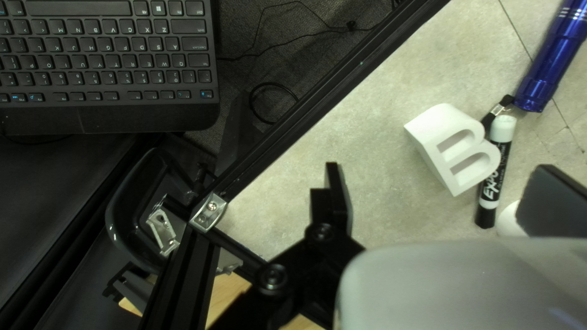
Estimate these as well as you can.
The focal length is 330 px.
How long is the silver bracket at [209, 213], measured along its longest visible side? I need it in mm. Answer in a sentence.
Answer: The object referred to as the silver bracket at [209, 213] is roughly 37 millimeters long.
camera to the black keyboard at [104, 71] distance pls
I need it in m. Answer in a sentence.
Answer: The black keyboard at [104, 71] is at a depth of 0.407 meters.
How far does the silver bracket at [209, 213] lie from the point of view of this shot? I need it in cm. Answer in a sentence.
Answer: In camera coordinates, the silver bracket at [209, 213] has a depth of 31.1 centimeters.
